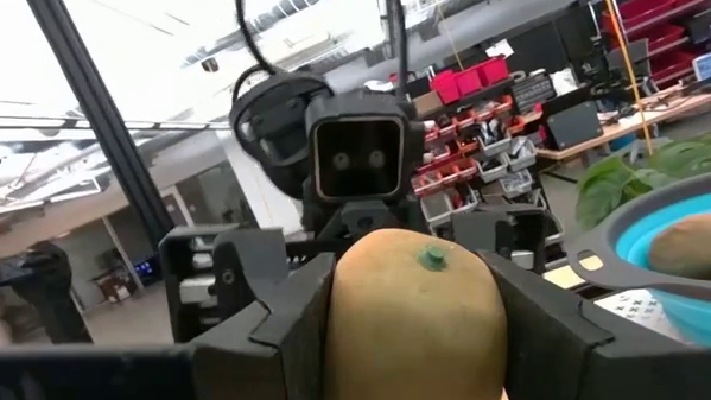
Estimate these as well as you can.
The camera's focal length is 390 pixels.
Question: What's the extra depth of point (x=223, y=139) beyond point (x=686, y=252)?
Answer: 436.4 cm

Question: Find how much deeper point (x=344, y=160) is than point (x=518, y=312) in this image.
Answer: 11.7 cm

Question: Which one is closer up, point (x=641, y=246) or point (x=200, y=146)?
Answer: Point (x=641, y=246)

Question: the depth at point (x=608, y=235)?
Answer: 30.0 cm

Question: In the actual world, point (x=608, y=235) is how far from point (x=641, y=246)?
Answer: 3.9 cm

